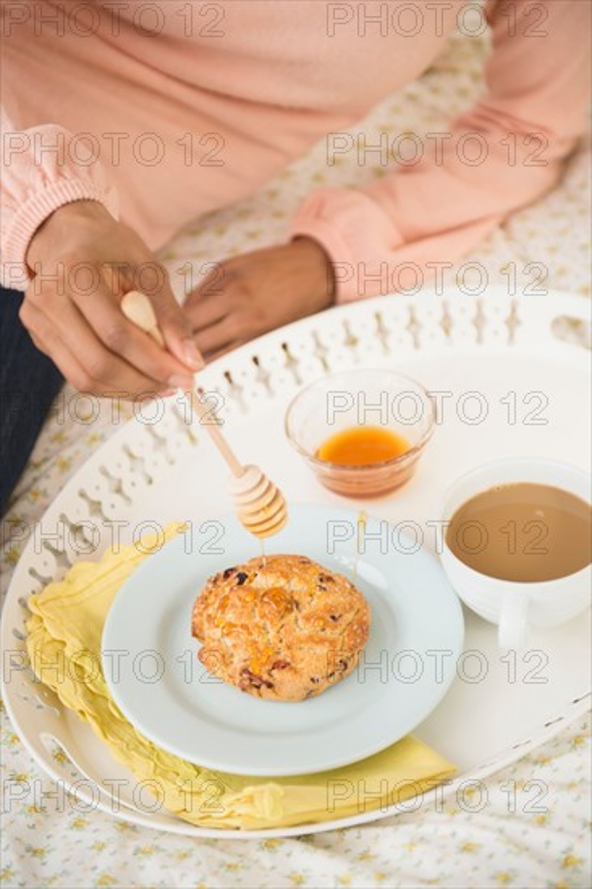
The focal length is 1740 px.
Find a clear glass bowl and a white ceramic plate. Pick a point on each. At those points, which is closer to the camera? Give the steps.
Clear glass bowl: pixel (361, 411), depth ~ 112.8 cm
White ceramic plate: pixel (277, 726), depth ~ 92.4 cm
Compare the depths: 92.4 < 112.8
Answer: white ceramic plate
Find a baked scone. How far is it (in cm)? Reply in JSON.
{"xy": [280, 627], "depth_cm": 93.0}
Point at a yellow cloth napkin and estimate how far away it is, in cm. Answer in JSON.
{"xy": [164, 770], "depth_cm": 93.2}
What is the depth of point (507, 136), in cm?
140.3
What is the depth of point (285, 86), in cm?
133.6
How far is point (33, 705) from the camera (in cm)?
98.3
